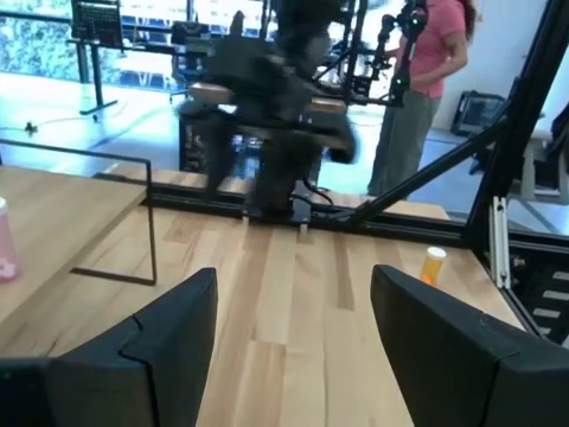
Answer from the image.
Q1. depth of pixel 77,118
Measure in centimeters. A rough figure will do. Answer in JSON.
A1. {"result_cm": 367}

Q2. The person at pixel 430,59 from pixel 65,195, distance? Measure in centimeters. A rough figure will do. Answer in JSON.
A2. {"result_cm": 211}

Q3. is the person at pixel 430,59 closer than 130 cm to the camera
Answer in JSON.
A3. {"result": false}

